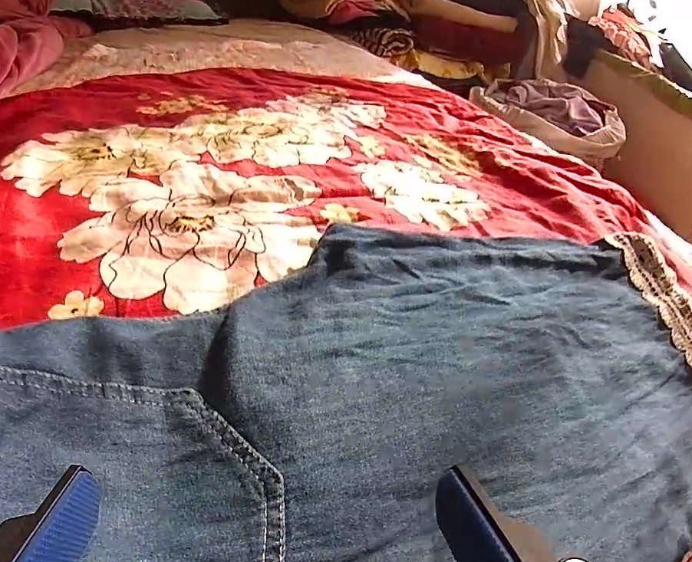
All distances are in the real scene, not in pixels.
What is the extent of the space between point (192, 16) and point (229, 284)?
1.562 metres

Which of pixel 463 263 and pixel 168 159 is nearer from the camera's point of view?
pixel 463 263

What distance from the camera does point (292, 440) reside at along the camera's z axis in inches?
6.16

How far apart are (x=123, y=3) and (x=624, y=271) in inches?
64.50

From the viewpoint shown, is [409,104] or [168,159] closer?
[168,159]

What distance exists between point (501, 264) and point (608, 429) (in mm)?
124

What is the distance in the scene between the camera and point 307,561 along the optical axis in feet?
0.411

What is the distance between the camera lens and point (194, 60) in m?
0.820

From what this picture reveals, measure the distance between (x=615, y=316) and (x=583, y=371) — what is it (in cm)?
7.4

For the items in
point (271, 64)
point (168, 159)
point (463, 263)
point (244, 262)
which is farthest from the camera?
point (271, 64)

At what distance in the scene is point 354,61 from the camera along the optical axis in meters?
0.997

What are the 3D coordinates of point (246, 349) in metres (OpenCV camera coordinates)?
(-0.038, 0.026, 0.179)

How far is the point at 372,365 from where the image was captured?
0.646 feet

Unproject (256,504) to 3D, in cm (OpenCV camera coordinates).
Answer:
(-2.7, 7.0, 13.5)

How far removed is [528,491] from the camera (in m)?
0.164

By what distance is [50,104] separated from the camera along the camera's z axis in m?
0.470

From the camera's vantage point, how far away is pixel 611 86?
1608mm

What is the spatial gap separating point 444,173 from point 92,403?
0.368 meters

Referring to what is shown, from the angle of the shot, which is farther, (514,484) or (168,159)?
(168,159)

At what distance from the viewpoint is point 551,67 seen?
1713 millimetres

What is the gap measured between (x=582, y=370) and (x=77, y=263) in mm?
270

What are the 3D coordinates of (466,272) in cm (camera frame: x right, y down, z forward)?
(7.1, -0.6, 27.4)

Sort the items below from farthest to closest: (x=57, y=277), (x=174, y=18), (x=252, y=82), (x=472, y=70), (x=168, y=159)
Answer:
(x=472, y=70)
(x=174, y=18)
(x=252, y=82)
(x=168, y=159)
(x=57, y=277)
